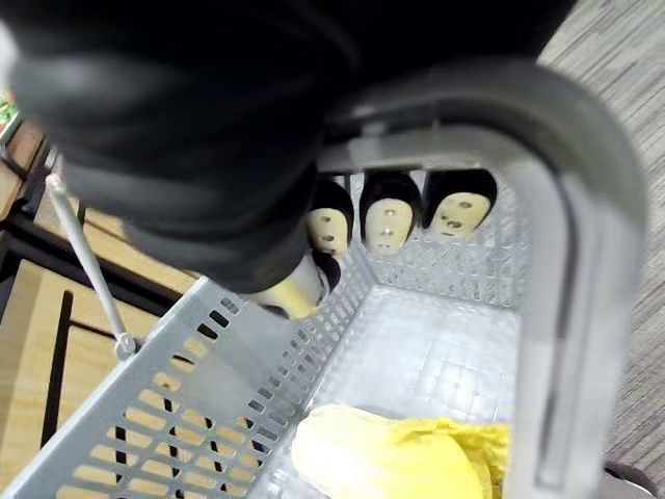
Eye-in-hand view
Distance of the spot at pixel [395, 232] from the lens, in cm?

Its depth is about 9.5 cm.

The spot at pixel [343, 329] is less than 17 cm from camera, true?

no

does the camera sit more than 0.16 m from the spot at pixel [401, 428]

yes

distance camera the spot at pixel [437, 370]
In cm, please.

Somewhere near 30.7 cm.

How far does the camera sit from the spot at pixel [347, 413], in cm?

Its depth is about 30.5 cm.

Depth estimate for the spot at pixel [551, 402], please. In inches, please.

I'd estimate 2.4 in.

